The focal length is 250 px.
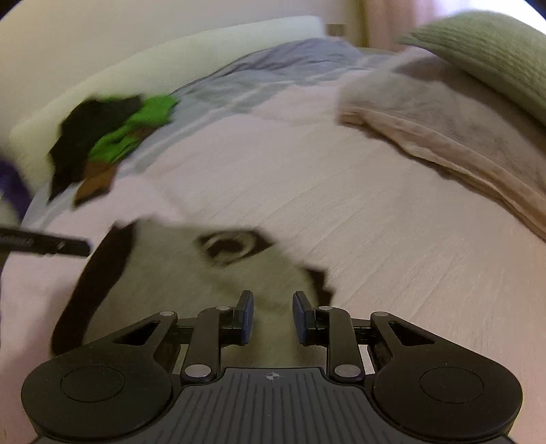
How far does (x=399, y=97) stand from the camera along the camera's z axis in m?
0.35

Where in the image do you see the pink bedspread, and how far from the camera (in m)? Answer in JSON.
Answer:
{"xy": [393, 239], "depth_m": 0.287}

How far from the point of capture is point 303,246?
0.30 m

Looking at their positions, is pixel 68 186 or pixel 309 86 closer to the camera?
pixel 68 186

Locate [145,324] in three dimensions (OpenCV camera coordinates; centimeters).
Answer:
(-4.3, 3.1, 8.1)

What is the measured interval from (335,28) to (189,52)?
2.971 feet

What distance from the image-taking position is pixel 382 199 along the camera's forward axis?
33.4 centimetres

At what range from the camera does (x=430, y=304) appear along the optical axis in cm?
22.7

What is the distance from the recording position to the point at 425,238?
0.920 ft

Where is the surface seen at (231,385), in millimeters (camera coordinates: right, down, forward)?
(-8, 36, 54)

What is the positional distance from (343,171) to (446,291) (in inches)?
9.64

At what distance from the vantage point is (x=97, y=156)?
0.54 m

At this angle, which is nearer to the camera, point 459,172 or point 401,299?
point 401,299

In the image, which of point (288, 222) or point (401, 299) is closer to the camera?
point (401, 299)

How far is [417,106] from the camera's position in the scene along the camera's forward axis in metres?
0.33

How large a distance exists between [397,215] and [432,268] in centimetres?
9.2

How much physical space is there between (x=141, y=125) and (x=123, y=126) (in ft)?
0.17

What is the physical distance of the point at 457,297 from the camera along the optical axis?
223 millimetres
